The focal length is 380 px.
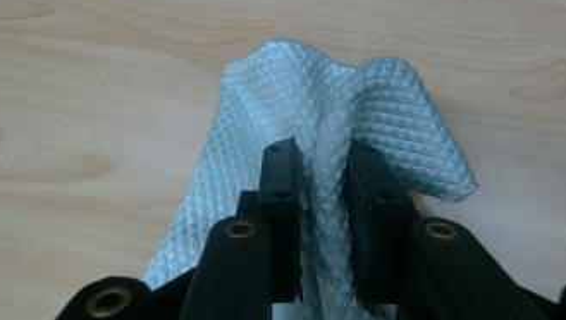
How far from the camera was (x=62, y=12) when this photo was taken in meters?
0.166

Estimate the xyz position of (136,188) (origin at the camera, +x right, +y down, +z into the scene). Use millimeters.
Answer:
(-49, 9, 125)

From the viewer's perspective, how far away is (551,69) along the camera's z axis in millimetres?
126

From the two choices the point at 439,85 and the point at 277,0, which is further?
the point at 277,0

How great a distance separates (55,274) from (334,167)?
9.2 centimetres

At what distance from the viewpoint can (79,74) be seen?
149 mm

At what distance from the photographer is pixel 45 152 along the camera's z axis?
13.5 centimetres

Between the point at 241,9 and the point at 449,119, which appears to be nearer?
the point at 449,119

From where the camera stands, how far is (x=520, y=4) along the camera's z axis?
14.0cm

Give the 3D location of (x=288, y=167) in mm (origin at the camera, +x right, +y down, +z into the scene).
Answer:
(1, 2, 87)

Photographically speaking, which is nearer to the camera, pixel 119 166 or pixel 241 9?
pixel 119 166

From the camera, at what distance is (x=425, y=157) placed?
0.097 m

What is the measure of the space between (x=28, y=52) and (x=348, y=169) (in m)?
0.149

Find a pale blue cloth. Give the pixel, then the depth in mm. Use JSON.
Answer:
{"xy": [331, 110], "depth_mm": 99}

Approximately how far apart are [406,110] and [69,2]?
15.9cm

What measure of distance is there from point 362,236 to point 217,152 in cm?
4.6

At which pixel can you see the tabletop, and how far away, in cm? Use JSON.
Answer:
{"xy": [47, 78], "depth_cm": 15.0}

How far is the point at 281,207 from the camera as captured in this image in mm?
75

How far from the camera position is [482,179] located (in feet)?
0.357
